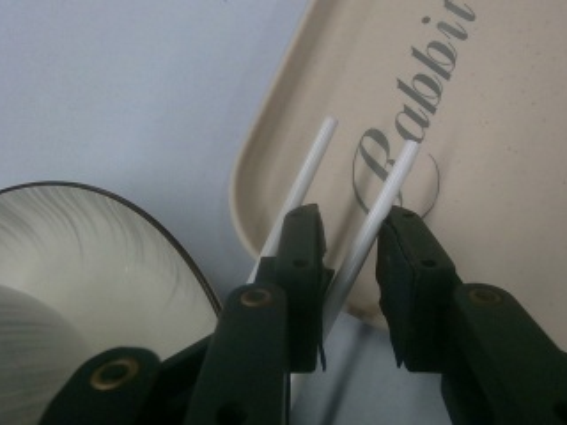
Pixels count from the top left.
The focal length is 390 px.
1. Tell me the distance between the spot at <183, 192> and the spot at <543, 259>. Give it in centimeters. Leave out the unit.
13.0
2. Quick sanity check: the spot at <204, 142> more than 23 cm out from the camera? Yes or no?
No.
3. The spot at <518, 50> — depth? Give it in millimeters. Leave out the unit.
124
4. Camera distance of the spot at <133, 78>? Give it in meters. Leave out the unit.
0.182
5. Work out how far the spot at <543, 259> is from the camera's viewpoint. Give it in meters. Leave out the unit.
0.108
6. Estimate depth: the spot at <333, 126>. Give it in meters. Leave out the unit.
0.139
